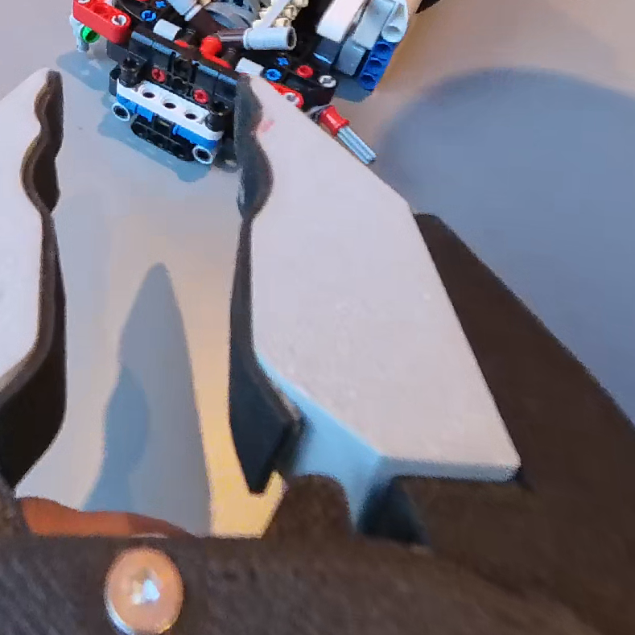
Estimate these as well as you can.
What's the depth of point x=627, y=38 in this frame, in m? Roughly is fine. ~0.31 meters
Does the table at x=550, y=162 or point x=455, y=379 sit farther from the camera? The table at x=550, y=162
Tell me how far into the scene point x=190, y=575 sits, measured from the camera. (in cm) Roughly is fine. ~6 centimeters
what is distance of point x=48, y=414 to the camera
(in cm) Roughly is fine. ~8 centimeters
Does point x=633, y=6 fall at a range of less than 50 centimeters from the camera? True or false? True
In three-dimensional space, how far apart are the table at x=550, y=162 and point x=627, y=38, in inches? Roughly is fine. ~4 inches
